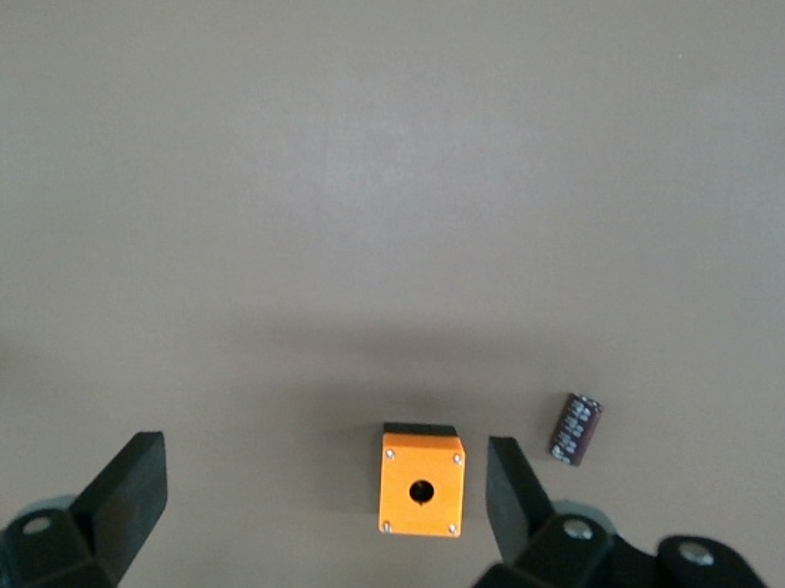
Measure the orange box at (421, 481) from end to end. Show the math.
True span ≈ 9.5 cm
Edge pixels: (419, 534), (425, 425)
Apparent span = √((425 − 419)² + (534 − 425)²) = 109 px
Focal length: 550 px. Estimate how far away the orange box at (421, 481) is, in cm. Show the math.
Distance from the camera = focal length × true span / apparent span = 550 × 9.5 / 109 = 47.9 cm
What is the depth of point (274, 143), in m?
0.533
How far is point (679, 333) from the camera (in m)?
0.531
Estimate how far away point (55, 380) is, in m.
0.550
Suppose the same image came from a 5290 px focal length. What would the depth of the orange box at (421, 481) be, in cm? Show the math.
Distance from the camera = focal length × true span / apparent span = 5290 × 9.5 / 109 = 461.1 cm
